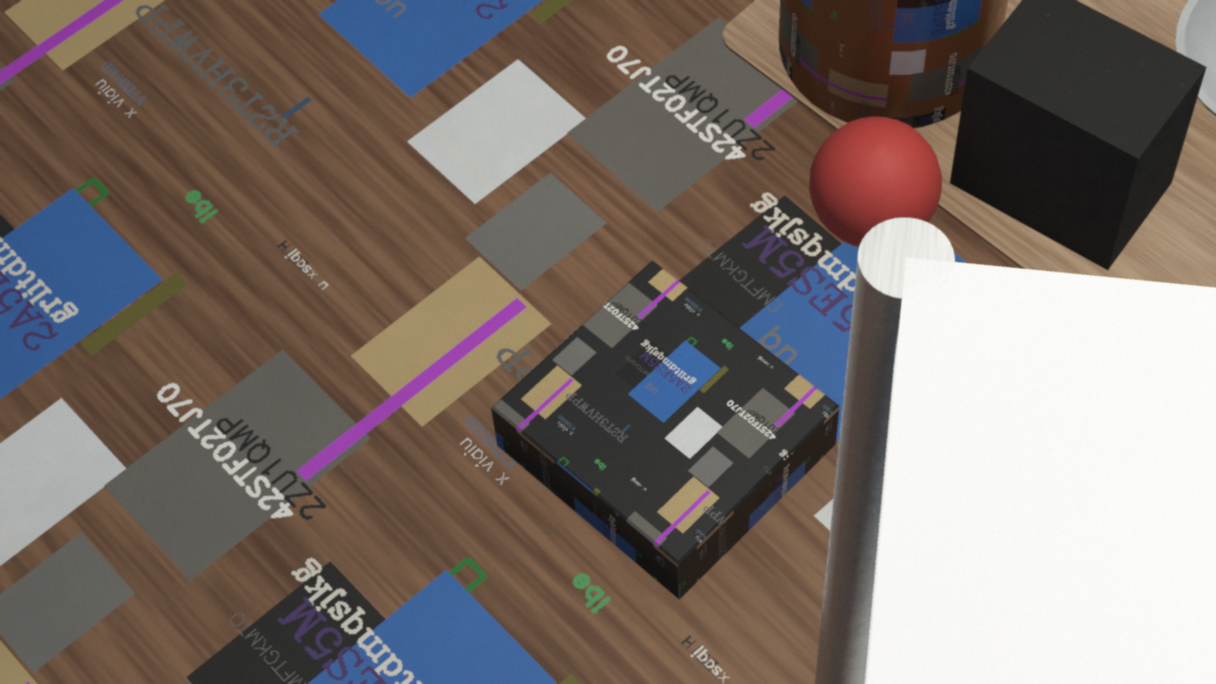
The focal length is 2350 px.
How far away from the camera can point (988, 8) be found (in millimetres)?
787

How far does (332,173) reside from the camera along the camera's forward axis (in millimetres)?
835

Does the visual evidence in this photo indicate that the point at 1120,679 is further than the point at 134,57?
No

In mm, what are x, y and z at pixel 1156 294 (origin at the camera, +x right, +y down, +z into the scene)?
(102, -9, 436)

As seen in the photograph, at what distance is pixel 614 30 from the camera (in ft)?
2.831

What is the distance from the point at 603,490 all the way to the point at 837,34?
178mm

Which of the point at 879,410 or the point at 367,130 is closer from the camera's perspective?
the point at 879,410

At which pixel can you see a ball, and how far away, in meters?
[873, 177], 0.773 meters

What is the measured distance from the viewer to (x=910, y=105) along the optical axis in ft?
2.672

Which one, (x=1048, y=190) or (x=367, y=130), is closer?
(x=1048, y=190)

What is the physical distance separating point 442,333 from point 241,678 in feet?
0.453

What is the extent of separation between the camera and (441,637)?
0.743 m

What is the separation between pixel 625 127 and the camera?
841mm

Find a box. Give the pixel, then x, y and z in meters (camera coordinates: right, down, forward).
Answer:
(665, 427), at (0.018, 0.027, 0.747)

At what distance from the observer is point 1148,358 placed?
43.0cm

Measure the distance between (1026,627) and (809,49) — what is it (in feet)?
1.423

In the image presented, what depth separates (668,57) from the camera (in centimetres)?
85.6

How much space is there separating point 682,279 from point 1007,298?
0.374m

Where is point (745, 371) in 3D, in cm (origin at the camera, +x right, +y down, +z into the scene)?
(4.4, 1.0, 75.6)
